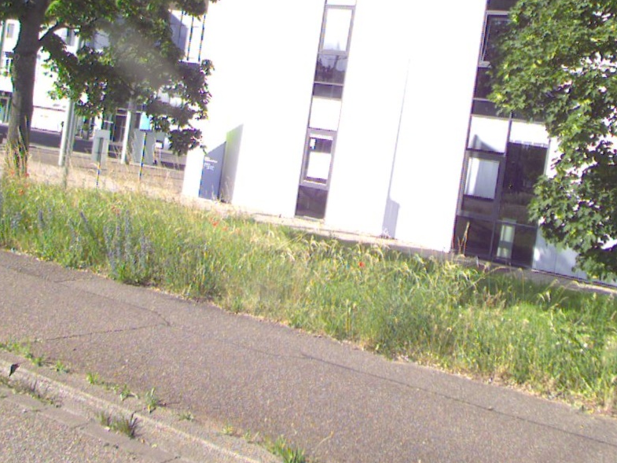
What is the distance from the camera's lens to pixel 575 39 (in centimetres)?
906

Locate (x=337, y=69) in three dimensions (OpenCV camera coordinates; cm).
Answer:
(113, -599, 2928)

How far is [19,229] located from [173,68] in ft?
20.4

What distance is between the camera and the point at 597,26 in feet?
35.1

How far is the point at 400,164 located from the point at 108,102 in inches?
424

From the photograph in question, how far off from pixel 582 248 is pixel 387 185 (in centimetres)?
1411

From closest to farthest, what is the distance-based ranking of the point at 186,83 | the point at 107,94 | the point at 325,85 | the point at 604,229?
the point at 604,229 → the point at 186,83 → the point at 107,94 → the point at 325,85

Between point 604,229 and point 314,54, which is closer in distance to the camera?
point 604,229

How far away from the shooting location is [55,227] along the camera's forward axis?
8.86 meters

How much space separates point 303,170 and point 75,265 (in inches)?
659

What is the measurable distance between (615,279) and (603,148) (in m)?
1.45

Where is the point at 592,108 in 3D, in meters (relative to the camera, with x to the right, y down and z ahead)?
(3.21, -1.35, 8.65)

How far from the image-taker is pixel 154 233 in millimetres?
8575

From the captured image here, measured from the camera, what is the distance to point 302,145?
24837 mm

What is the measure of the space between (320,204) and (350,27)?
22.2 feet

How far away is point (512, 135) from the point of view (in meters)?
21.2

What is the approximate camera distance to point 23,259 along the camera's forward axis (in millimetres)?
8611

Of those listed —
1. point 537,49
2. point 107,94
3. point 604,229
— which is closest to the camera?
point 604,229

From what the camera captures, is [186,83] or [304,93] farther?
[304,93]

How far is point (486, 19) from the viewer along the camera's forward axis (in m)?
21.5

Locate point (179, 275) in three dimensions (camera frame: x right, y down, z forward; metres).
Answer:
(-1.26, 0.41, 7.72)

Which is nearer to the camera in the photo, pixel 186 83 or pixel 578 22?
pixel 578 22

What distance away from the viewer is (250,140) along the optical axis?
85.1ft
